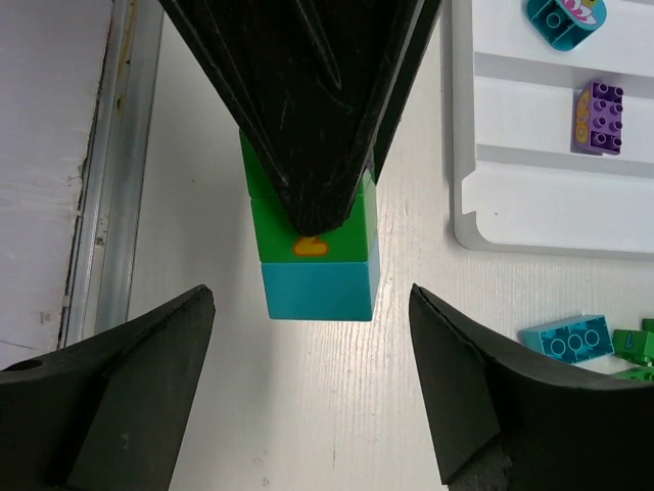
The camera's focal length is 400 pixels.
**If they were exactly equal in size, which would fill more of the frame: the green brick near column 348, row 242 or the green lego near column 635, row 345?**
The green brick

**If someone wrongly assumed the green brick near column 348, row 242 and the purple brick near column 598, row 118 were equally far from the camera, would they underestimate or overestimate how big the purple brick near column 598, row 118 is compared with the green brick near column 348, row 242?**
Underestimate

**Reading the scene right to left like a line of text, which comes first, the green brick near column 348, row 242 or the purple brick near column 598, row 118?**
The purple brick

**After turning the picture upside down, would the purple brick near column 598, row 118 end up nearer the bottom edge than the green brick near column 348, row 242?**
Yes

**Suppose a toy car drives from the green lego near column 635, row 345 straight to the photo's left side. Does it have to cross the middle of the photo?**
Yes

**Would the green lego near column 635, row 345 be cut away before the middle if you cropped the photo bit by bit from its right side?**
Yes

